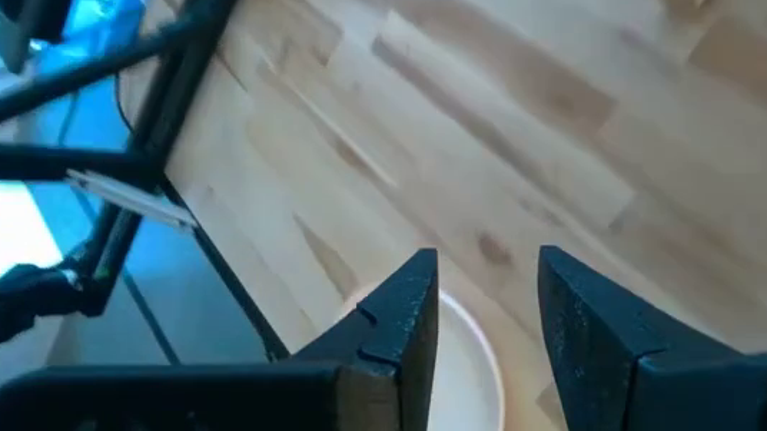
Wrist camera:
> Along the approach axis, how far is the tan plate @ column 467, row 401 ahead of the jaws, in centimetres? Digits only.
21.0
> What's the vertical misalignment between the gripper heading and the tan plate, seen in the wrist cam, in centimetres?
down: 25.2
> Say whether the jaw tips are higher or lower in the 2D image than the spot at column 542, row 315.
higher
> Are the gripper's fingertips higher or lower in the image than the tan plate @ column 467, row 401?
higher
